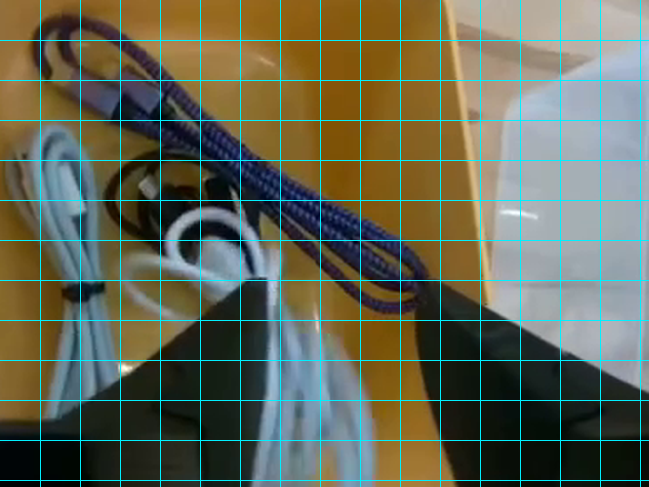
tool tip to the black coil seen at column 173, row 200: 4.0 inches
